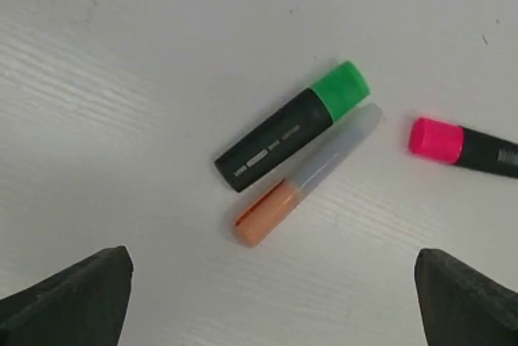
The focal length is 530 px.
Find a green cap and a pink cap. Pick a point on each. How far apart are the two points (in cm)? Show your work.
Green cap: pixel (339, 85), depth ~ 31.8 cm
Pink cap: pixel (433, 137), depth ~ 34.5 cm
Offset in the image plane ~ 7.0 cm
Depth offset = 34.5 - 31.8 = 2.7 cm
Straight-line distance = sqrt(offset in the image plane**2 + depth offset**2) = sqrt(7.0**2 + 2.7**2) = 7.5 cm
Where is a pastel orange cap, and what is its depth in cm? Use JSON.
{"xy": [264, 216], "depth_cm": 30.4}
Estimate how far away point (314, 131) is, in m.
0.31
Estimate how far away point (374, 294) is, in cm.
35.8
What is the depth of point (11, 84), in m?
0.27
